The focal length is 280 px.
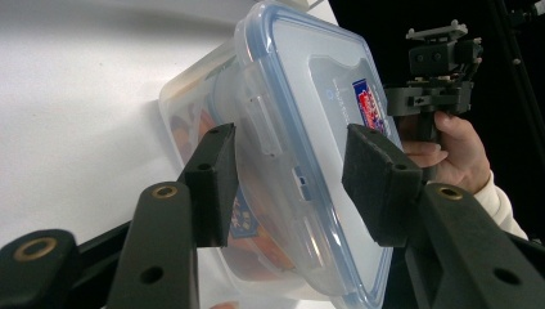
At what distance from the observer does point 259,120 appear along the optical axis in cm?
8.5

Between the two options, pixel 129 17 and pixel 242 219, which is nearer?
pixel 242 219

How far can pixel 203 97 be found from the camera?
100mm

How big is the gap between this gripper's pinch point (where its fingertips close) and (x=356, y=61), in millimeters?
103

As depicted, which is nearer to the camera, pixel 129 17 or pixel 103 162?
pixel 103 162

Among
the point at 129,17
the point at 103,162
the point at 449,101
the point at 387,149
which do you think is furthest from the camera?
the point at 449,101

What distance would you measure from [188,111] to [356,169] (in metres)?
0.065

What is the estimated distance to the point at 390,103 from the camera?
231mm

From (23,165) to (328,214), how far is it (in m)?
0.098

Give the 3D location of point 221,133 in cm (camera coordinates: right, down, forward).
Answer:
(-1.6, -0.7, 9.0)

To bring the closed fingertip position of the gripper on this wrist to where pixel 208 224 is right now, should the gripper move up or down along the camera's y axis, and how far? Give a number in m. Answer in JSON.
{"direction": "down", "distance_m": 0.024}

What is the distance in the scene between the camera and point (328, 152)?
0.099 meters

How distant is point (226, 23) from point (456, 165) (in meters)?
0.287

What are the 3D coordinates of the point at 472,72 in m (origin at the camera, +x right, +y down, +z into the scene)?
(0.212, -0.087, 0.294)

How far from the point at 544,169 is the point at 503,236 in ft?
4.563

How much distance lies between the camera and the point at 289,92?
0.084m

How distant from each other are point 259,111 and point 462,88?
258 mm

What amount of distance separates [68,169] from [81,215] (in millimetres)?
17

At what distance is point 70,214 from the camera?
93mm

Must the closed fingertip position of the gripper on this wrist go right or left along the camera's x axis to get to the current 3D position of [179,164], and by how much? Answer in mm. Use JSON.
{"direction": "left", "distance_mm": 49}

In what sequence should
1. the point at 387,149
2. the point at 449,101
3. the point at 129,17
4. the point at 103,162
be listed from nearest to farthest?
the point at 387,149
the point at 103,162
the point at 129,17
the point at 449,101

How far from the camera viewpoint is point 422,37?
30.0 centimetres

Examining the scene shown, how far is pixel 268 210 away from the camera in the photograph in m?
0.098

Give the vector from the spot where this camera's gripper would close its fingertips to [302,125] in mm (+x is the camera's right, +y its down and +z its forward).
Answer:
(4, -4, -22)

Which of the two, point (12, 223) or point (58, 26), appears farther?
point (58, 26)

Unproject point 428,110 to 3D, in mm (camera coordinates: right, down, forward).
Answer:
(143, -41, 254)

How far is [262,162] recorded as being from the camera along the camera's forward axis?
9.1 centimetres
